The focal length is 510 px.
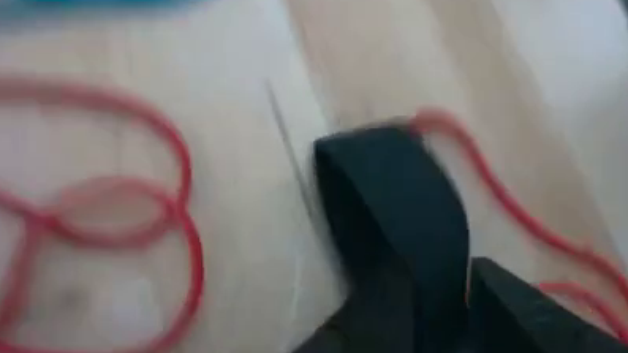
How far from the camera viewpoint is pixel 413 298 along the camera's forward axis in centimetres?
8.5

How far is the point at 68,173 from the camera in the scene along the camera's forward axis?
103 millimetres

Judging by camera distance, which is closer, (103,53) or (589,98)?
(103,53)

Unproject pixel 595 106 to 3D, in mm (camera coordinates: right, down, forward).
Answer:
(95, -24, 161)

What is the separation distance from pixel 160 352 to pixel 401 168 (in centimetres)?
5.8

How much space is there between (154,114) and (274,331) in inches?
1.99

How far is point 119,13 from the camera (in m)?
0.118

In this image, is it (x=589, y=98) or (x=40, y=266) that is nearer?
(x=40, y=266)

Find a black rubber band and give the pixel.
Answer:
(389,193)

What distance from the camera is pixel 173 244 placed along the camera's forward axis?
104 mm

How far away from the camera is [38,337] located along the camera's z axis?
0.092 metres

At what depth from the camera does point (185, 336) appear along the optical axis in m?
0.098

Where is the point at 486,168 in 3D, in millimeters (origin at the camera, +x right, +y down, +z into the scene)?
(47, -2, 135)

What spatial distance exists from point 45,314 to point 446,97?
105mm

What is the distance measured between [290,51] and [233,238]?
4.9 cm

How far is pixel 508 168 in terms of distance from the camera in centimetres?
13.8

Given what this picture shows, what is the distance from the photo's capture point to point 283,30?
130 millimetres

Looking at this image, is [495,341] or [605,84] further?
[605,84]
